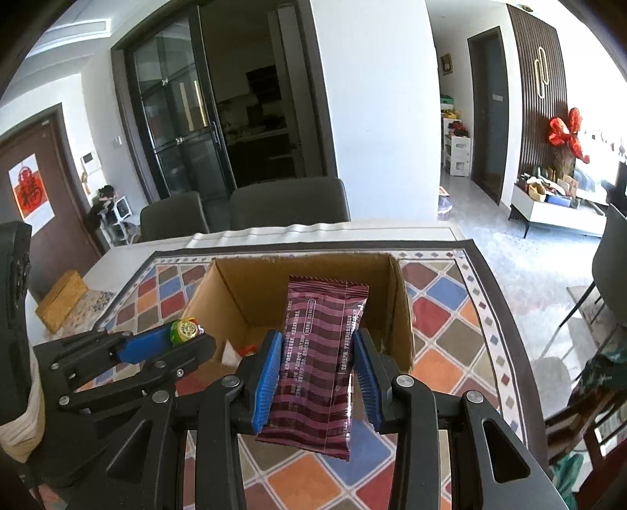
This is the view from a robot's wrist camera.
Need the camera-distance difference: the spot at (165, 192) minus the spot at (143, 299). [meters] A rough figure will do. about 1.1 metres
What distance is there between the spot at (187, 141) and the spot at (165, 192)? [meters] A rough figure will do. about 0.5 metres
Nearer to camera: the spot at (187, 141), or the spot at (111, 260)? the spot at (111, 260)
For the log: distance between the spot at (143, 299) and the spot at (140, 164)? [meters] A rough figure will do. about 1.6 metres
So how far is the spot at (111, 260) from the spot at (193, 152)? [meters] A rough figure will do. about 1.0 metres
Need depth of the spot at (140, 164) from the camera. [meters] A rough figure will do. about 1.4 metres
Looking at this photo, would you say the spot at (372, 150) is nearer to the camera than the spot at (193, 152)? yes
